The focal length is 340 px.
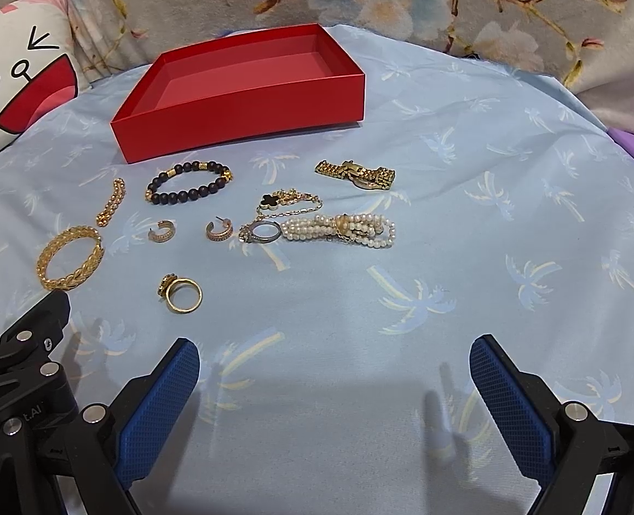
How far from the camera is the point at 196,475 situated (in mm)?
112

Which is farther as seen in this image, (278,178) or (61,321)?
(278,178)

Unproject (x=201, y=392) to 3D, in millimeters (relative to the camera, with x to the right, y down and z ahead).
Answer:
(-53, 61, 139)

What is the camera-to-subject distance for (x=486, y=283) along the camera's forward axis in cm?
18.1

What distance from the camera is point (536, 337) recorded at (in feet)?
0.500

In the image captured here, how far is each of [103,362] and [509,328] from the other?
0.215m

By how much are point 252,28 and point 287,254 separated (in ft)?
1.594

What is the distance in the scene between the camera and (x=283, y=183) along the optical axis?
0.254 meters

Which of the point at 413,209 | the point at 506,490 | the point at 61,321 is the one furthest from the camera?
the point at 413,209

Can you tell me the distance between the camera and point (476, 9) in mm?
374

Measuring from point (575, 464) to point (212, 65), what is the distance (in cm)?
55.9

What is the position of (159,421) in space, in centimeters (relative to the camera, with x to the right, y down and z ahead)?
(-4.5, 4.6, 8.0)

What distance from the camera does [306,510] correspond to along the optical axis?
0.103 meters

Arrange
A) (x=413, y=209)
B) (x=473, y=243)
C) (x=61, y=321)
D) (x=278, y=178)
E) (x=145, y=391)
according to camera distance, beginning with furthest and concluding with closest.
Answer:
(x=278, y=178)
(x=413, y=209)
(x=473, y=243)
(x=61, y=321)
(x=145, y=391)

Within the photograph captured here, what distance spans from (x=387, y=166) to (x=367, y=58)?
0.247 meters

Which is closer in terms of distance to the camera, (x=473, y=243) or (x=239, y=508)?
(x=239, y=508)

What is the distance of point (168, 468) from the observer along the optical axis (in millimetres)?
112

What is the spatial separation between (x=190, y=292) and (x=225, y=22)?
0.524 metres

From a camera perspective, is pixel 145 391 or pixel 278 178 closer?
pixel 145 391

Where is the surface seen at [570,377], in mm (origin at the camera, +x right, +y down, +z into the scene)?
(131, 64, 132)

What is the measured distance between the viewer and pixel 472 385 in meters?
0.137

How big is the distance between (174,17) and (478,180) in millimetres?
572

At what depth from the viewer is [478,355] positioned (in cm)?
10.4
